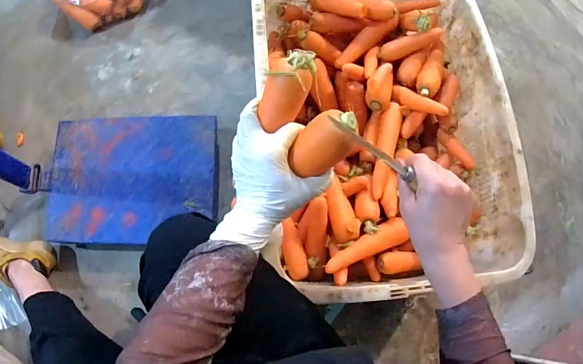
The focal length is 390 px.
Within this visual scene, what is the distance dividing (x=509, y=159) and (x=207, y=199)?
61.7 centimetres

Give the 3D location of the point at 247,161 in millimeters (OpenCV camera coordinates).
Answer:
(-49, -23, 436)

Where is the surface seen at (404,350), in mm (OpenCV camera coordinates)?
(276, 390, 832)

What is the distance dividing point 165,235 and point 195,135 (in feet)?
1.405

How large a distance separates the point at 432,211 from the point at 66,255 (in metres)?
0.824

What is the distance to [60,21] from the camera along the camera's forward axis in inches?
38.19

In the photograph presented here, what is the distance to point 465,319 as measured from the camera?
0.394 meters

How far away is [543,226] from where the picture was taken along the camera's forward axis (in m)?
0.965

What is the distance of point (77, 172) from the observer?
787 millimetres

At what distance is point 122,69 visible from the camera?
946mm

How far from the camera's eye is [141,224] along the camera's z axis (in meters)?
0.785

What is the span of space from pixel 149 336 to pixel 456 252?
0.341 metres

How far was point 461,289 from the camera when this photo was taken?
40.3 centimetres

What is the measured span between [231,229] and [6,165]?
0.573 m

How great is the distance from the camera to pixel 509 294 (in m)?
0.888

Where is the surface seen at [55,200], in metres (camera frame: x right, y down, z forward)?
(-0.532, 0.036, 0.772)

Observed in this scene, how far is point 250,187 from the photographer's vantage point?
43.9 centimetres
